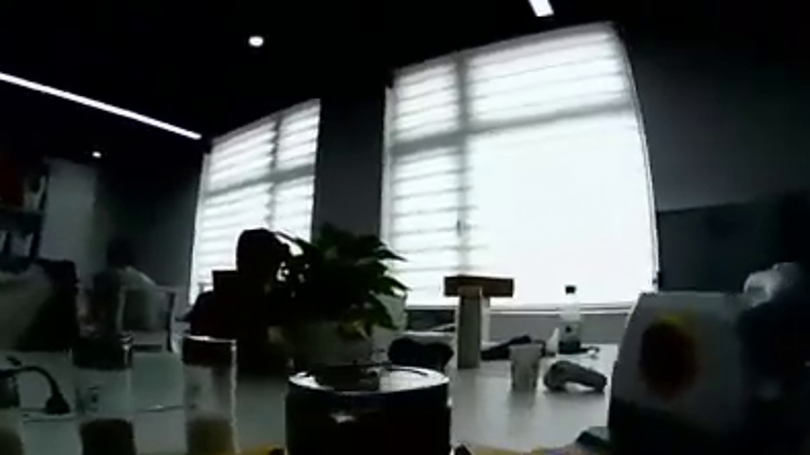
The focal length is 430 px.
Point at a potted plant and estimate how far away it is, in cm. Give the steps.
Position in the image: (339, 287)
Opposite edges: (280, 299), (405, 290)
Apparent size = sqrt((405 - 280)^2 + (299 - 290)^2) = 125 px
Real size: about 32.3 cm
Distance from the camera = focal length * real size / apparent size = 430 * 32.3 / 125 = 111.1 cm
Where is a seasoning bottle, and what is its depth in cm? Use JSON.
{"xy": [206, 355], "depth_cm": 36.6}
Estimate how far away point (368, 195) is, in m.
2.960
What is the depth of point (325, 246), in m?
1.046
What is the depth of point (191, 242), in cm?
416.4
